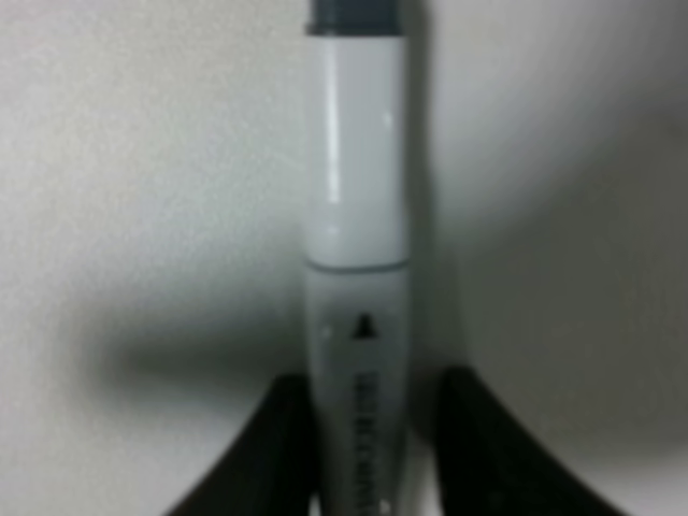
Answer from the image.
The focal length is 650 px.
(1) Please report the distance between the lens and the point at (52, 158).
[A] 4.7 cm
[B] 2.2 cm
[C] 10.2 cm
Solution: C
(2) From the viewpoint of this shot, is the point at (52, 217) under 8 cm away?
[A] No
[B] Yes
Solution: A
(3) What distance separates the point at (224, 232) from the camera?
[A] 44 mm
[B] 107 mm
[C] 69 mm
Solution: B
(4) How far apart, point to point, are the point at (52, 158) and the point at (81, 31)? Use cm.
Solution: 2.0 cm.
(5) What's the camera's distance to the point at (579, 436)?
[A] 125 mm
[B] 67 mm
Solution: A
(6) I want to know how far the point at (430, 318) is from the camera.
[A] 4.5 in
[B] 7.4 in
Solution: A
